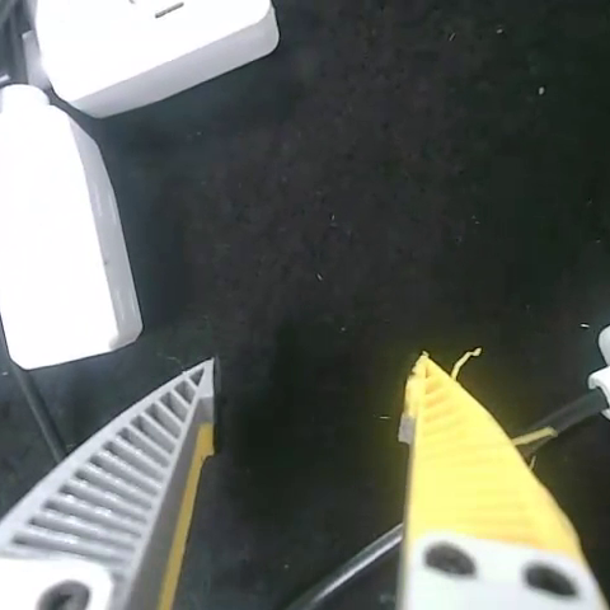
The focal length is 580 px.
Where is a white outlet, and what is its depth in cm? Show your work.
Location: (149, 38)
Edge pixels: (40, 59), (257, 59)
Span in the image = 257 - 40 = 217 px
Real span: about 4.6 cm
Depth = focal length * real span / span in the image = 580 * 4.6 / 217 = 12.3 cm
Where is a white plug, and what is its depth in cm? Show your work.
Location: (46, 248)
Edge pixels: (18, 84), (81, 358)
Span in the image = sqrt((81 - 18)^2 + (358 - 84)^2) = 281 px
Real span: about 5.8 cm
Depth = focal length * real span / span in the image = 580 * 5.8 / 281 = 12.0 cm
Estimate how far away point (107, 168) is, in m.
0.140
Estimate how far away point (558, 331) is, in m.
0.141
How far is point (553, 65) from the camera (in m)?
0.141
